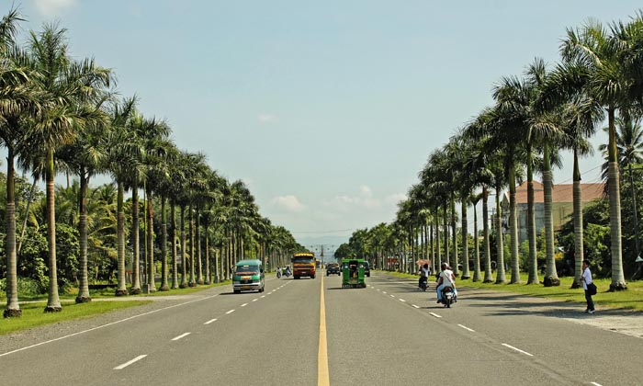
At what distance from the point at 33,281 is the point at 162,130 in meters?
16.0

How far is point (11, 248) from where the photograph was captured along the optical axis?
98.0 ft

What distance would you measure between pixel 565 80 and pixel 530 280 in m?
17.4

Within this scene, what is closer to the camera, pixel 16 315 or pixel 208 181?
pixel 16 315

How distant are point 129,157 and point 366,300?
18649 mm

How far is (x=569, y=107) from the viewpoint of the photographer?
117 ft

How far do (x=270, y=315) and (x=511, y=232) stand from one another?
28.9 metres

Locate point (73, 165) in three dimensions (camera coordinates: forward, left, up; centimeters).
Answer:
(4003, 1383, 151)

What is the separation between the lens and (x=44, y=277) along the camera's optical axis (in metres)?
57.9

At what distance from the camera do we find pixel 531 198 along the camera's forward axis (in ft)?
155

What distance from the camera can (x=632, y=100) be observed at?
2961 cm

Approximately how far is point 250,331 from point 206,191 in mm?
50943

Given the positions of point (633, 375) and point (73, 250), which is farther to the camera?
point (73, 250)

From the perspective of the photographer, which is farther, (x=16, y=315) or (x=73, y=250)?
(x=73, y=250)

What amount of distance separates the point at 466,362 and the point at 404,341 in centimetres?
382

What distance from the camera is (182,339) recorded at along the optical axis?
18.1 m

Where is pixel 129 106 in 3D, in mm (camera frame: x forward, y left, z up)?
(45656, 12220, 5512)

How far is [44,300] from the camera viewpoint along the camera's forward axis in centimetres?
5025

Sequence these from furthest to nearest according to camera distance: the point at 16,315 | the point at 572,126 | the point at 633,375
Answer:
the point at 572,126, the point at 16,315, the point at 633,375

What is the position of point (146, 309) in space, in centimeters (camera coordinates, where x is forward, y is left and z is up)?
(3403, 828, -550)

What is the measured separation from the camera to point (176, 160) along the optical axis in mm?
60844

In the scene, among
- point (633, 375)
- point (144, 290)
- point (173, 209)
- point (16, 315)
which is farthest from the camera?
point (173, 209)

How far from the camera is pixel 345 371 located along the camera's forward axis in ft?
39.5
